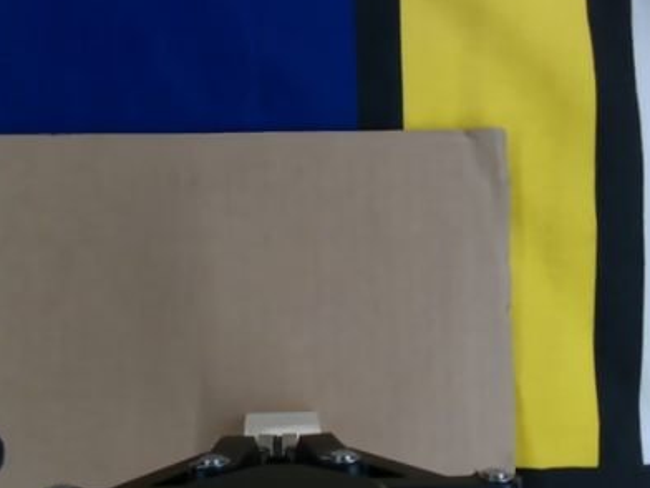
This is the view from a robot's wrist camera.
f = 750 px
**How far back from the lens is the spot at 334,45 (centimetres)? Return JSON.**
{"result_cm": 33.3}

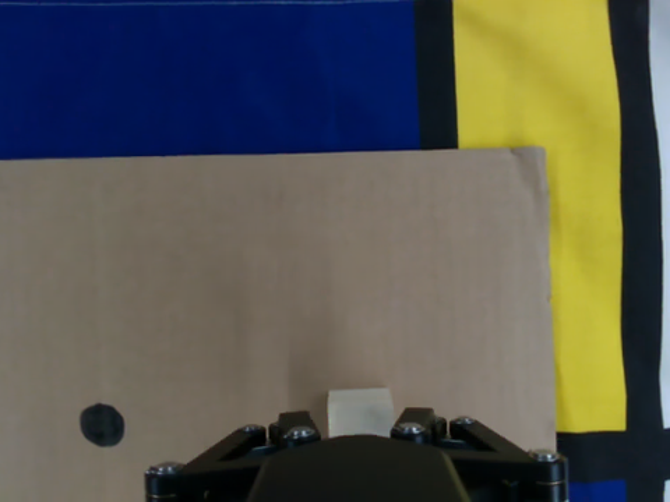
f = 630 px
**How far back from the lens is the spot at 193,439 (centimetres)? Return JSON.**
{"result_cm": 32.5}

